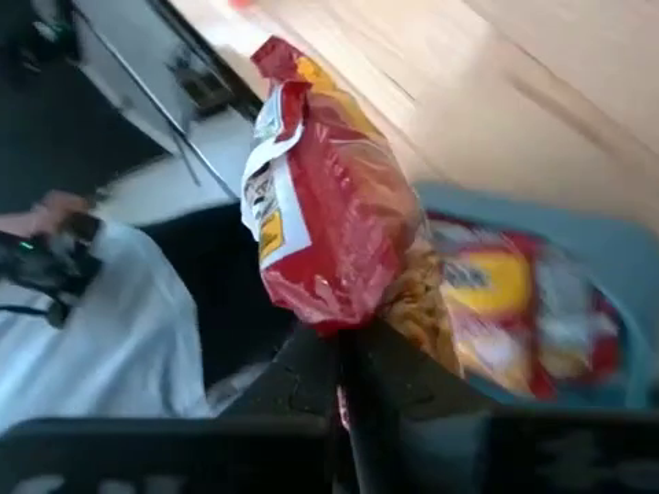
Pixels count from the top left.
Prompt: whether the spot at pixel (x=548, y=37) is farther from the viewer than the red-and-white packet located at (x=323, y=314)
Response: yes

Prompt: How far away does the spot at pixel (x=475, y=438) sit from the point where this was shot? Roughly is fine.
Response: I'd say 4 centimetres.

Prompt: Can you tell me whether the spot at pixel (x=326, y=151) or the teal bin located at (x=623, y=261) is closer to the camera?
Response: The spot at pixel (x=326, y=151) is nearer.

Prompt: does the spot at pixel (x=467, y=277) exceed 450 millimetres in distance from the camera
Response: no

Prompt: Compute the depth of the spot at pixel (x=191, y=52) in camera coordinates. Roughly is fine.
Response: Its depth is about 47 centimetres.

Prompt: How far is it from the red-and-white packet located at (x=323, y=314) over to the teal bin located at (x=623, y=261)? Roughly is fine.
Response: 19 centimetres

